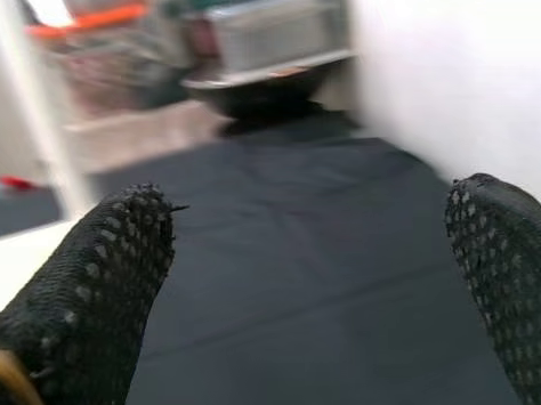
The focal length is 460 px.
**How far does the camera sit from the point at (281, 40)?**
I'd estimate 88.2 centimeters.

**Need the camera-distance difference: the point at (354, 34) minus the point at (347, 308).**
About 46.2 centimeters.

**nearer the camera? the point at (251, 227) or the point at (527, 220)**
The nearer one is the point at (527, 220).

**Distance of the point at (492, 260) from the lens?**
Maybe 8.2 centimeters.

